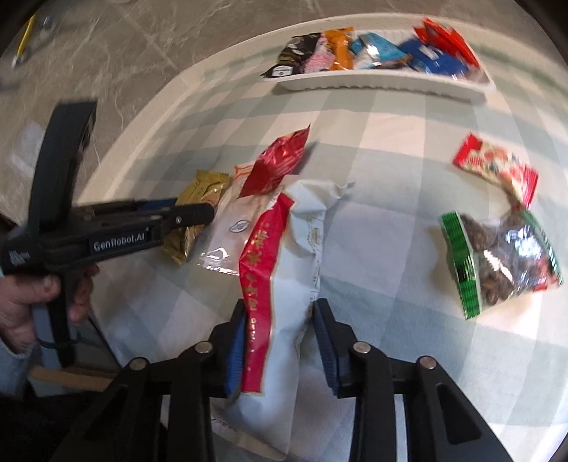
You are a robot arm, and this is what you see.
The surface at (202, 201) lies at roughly 0.191 m from the camera.
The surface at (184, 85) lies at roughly 0.519 m from the camera.
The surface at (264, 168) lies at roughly 0.158 m from the camera.
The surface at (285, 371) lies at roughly 0.095 m from the camera.
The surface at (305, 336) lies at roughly 0.119 m from the camera.
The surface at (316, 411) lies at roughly 0.095 m from the camera.
